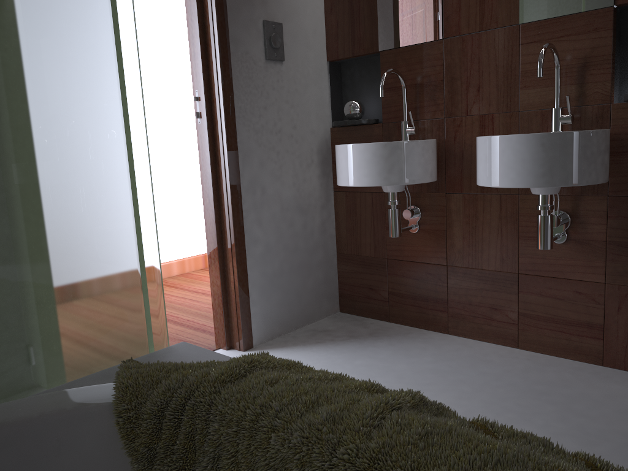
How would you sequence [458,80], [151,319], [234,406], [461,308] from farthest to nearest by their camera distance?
[461,308] > [458,80] > [151,319] > [234,406]

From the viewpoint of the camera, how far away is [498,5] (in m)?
2.07

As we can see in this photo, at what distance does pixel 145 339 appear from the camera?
116cm

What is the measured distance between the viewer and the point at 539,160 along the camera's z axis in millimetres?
1662

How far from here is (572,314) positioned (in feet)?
6.77

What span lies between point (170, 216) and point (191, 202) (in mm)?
198

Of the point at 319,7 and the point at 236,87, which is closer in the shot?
the point at 236,87

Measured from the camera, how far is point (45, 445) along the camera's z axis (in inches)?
32.7

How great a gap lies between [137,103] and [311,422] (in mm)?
747

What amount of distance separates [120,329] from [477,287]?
1.61 meters

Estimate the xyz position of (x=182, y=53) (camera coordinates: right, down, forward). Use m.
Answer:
(-0.94, -1.30, 3.87)

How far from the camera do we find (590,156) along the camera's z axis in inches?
65.3

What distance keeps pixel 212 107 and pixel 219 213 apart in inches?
17.3

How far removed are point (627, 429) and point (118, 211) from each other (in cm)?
153

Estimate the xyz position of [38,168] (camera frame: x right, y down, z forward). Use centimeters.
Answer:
(-50, -12, 98)

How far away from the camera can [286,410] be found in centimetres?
74

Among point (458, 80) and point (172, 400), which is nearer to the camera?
point (172, 400)

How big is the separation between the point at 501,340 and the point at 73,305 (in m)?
1.77

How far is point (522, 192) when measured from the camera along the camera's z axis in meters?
2.11

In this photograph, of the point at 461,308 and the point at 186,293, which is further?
the point at 186,293

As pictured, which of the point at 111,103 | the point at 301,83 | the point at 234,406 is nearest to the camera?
the point at 234,406

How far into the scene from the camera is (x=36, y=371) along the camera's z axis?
1.00m

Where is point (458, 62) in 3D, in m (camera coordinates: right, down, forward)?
(0.59, -0.70, 2.21)
